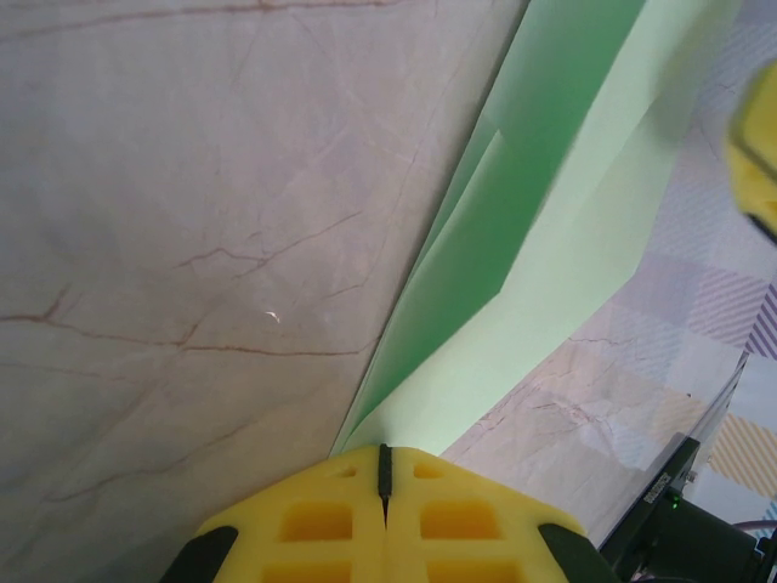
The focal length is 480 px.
Q: how far are the fingertips from the paper near (540, 230)? Report lengths in m. Roughly is fine. -> Around 0.06 m to the paper near (540, 230).
